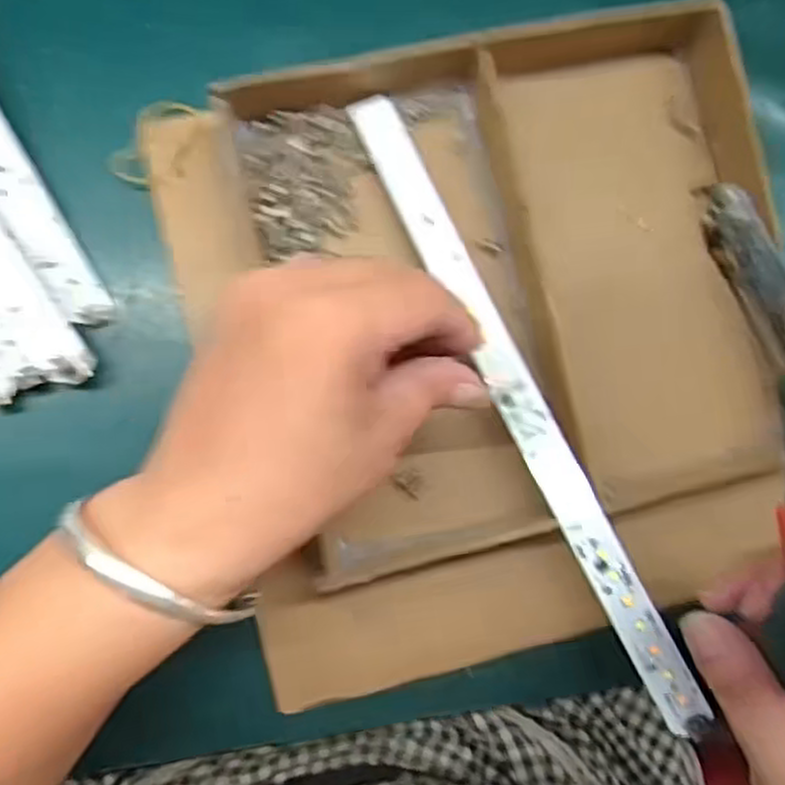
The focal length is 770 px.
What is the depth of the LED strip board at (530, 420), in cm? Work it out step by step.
Edges: (362, 100), (697, 738)
True size: about 29.4 cm
Apparent size = sqrt((697 - 362)^2 + (738 - 100)^2) = 721 px
Depth = focal length * true size / apparent size = 770 * 29.4 / 721 = 31.4 cm
